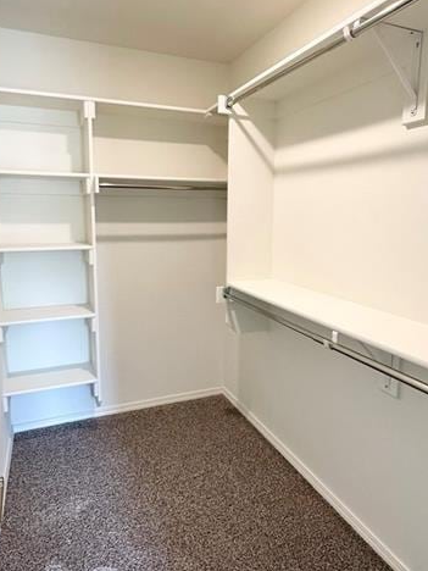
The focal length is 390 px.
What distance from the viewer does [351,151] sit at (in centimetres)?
177

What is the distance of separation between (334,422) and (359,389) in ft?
0.92

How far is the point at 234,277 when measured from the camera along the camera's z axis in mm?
2316

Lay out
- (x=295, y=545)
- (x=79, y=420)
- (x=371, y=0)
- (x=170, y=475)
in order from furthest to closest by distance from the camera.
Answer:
(x=79, y=420), (x=170, y=475), (x=295, y=545), (x=371, y=0)

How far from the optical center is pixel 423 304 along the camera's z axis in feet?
4.93

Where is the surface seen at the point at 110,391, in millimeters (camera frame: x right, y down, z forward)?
(-759, 750, 2835)

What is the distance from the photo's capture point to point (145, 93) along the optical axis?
8.21ft

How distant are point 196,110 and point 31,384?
6.56ft

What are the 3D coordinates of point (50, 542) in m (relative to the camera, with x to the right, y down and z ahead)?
(-0.74, 1.15, 1.80)

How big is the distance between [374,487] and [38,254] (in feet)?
7.32

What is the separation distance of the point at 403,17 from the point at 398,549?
6.66ft

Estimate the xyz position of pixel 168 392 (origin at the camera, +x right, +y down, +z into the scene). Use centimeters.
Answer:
(-36, 80, 302)

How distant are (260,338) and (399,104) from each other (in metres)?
1.59

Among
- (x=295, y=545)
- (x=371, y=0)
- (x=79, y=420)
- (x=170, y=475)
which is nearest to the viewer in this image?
(x=371, y=0)

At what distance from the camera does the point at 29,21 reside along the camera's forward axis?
2036mm

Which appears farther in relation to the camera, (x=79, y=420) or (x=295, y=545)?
(x=79, y=420)

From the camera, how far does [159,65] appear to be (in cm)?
251

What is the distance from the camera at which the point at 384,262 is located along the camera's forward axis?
65.0 inches

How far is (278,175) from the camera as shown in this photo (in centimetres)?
228

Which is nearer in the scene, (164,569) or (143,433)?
(164,569)

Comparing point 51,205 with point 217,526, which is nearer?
point 217,526

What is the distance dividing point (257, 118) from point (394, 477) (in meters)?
1.89

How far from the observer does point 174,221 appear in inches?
109
